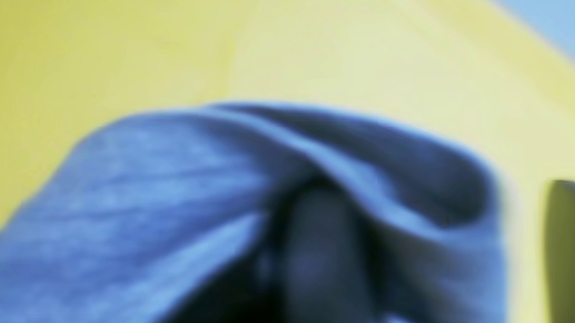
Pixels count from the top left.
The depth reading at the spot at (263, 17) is 13 inches.
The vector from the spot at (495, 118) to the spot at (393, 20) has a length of 3 inches.
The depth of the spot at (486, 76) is 14 inches.
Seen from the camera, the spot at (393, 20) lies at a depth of 14 inches.
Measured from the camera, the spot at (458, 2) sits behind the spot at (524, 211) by 2 inches.
